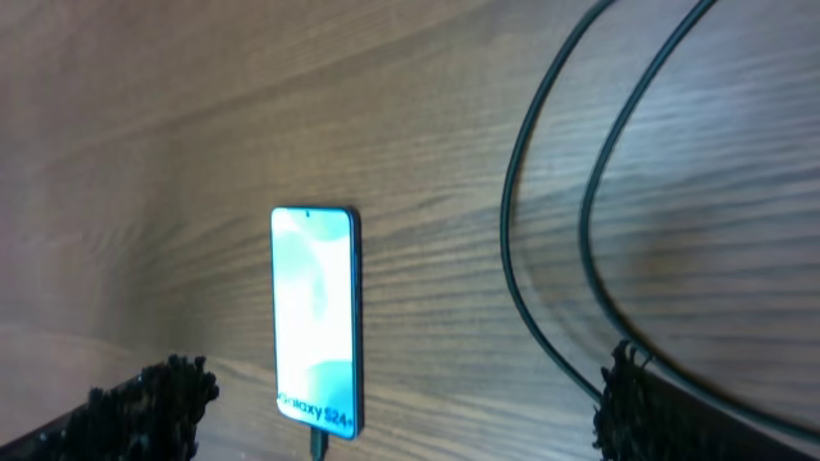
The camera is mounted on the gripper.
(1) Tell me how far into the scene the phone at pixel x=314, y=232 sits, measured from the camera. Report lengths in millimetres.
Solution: 281 millimetres.
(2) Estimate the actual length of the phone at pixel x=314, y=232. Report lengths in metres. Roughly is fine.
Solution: 0.16 metres.
